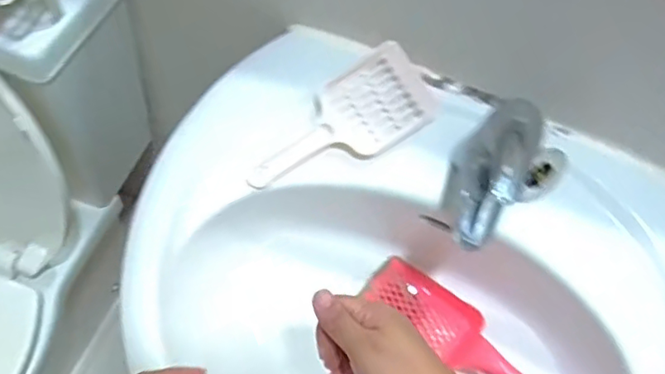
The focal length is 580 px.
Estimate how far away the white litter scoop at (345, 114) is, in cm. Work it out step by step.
Endpoints: (250, 186), (418, 74)
Actual size ≈ 19.5 cm
Apparent size = √((418 - 250)² + (186 - 74)²) = 202 px
Depth = focal length × actual size / apparent size = 580 × 19.5 / 202 = 56.0 cm
